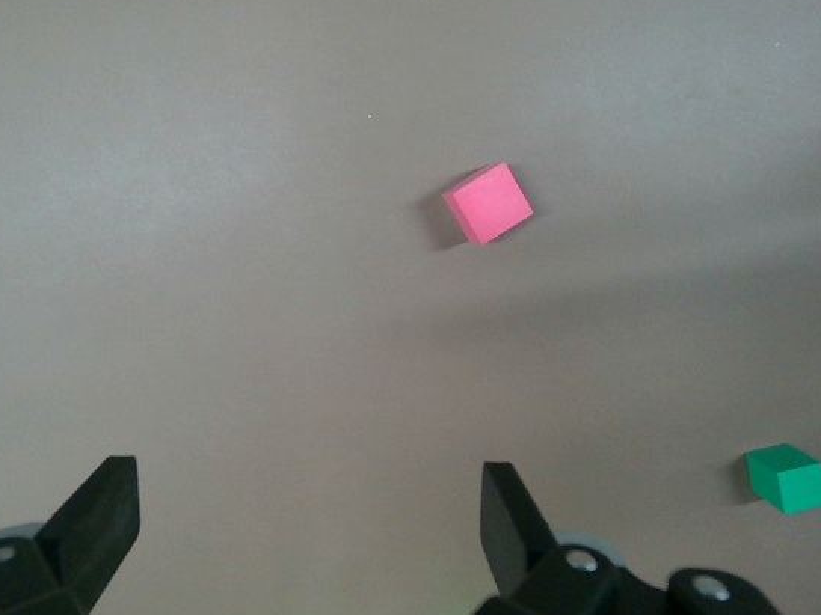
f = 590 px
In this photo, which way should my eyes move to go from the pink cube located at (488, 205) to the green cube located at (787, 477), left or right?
right

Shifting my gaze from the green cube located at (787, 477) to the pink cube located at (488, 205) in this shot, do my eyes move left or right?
left

